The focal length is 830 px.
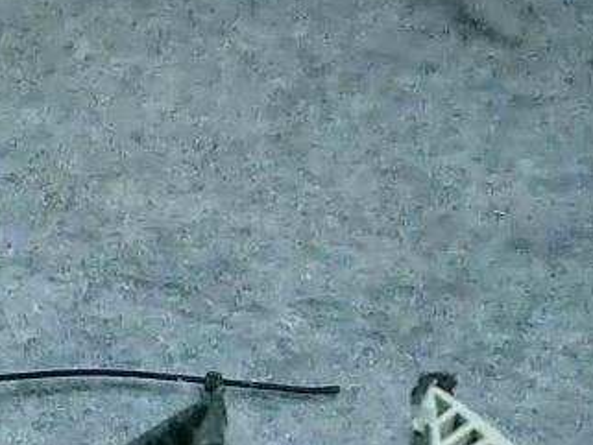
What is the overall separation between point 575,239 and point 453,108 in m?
0.054

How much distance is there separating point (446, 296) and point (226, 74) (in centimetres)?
10.3

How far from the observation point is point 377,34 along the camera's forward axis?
27.2cm

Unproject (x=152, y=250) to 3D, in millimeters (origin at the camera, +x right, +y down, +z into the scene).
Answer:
(-43, 8, 248)

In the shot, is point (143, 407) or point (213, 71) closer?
point (143, 407)

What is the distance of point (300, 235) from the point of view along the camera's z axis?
24.4 cm

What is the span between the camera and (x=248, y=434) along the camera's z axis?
0.720 feet

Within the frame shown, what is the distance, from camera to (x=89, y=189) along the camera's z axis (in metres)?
0.261

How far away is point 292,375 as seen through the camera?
0.225m

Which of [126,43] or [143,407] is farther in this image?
[126,43]

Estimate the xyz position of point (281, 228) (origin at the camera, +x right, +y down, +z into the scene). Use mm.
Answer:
(-4, 2, 246)

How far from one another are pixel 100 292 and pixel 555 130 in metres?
0.140

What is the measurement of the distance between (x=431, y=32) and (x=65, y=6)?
12.6 cm

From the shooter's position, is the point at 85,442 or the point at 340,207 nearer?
the point at 85,442

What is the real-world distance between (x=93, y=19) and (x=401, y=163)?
4.76 inches

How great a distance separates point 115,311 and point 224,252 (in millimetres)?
36

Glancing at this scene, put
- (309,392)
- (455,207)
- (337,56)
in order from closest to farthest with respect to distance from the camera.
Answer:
(309,392) → (455,207) → (337,56)

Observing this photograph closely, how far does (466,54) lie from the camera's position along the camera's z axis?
0.264 meters

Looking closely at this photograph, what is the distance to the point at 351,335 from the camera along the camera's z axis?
22.9cm

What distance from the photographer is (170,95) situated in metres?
0.273

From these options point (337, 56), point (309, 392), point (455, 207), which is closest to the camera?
point (309, 392)

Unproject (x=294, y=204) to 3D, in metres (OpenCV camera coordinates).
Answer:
(-0.001, -0.005, 0.249)

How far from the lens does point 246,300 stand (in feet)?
0.778
